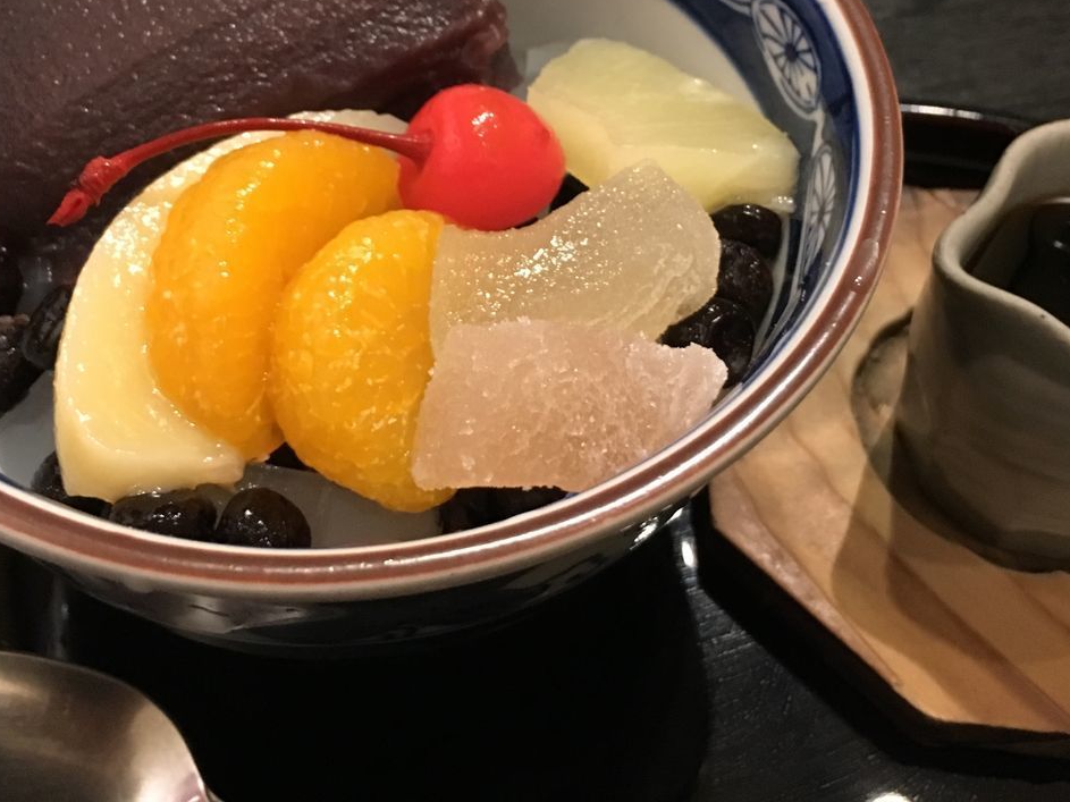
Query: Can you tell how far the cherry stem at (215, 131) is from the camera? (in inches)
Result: 7.8 inches.
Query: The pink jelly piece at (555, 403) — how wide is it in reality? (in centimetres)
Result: 1.7 centimetres.
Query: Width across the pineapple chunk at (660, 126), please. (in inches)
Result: 0.7 inches.
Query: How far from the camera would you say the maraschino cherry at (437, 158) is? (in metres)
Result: 0.199 metres.
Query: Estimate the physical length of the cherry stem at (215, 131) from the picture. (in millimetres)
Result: 42 millimetres.
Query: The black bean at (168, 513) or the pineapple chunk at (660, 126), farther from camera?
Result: The pineapple chunk.
